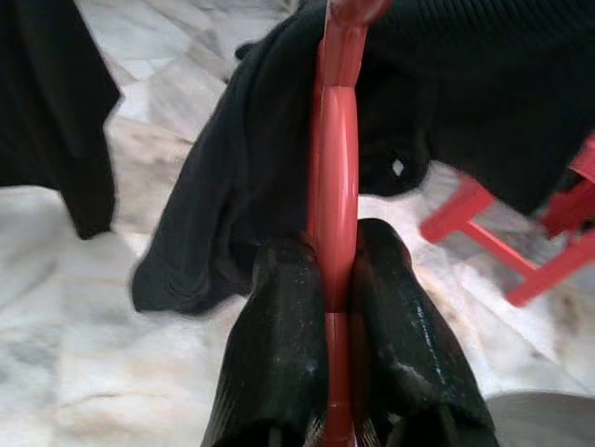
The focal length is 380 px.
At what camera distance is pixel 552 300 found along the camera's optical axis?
1.01 meters

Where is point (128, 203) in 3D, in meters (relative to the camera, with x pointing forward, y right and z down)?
(0.859, -0.396, -0.041)

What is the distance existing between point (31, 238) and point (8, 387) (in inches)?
11.88

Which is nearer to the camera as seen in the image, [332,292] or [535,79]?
[332,292]

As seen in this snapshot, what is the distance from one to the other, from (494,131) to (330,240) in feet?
0.25

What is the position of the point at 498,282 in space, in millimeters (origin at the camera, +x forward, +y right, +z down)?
(996, 529, 163)

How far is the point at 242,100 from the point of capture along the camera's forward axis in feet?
0.38

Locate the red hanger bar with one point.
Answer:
(333,186)

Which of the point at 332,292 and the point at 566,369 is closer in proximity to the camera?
the point at 332,292

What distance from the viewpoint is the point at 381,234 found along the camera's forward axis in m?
0.09

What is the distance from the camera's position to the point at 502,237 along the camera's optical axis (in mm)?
1075

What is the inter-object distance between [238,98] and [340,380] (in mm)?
87

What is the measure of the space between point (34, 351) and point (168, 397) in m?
0.25

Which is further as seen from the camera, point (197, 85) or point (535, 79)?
point (197, 85)

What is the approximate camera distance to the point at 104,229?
2.603 feet

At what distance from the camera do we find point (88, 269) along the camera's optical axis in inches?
30.53

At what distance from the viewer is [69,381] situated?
2.154 ft

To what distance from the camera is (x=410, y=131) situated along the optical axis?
0.13 metres
